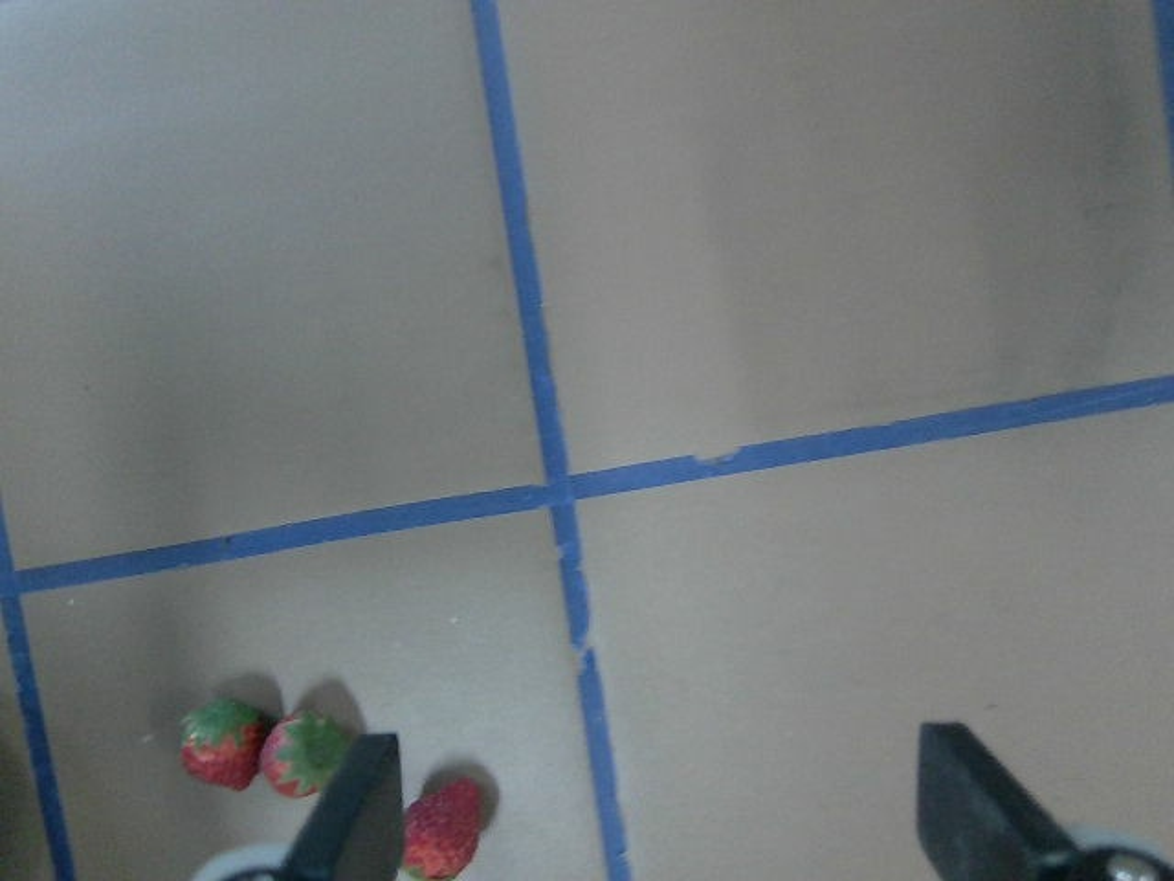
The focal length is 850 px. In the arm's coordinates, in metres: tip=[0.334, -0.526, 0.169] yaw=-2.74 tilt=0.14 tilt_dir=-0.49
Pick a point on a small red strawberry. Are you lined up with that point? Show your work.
Small red strawberry: pixel (226, 733)
Where the gripper would land: (664, 591)
Offset right in the image ≈ -0.169 m
Offset up in the image ≈ -0.050 m
Image right, in the arm's axes = (cos(yaw), sin(yaw)) = (cos(-2.74), sin(-2.74)) = (-0.920, -0.391)
Image up, in the arm's axes = (-sin(yaw), cos(yaw)) = (0.391, -0.920)
Move = offset right × image right + offset up × image up = -0.169 × (-0.920, -0.391) + (-0.050) × (0.391, -0.920) = (0.136, 0.112) m
Target = tip + move = (0.334, -0.526) + (0.136, 0.112) = (0.470, -0.414) m
Length of the move = √(0.136² + 0.112²) = 0.176 m
Lined up (within 0.02 m)? 0.176 ≥ 0.02, so no
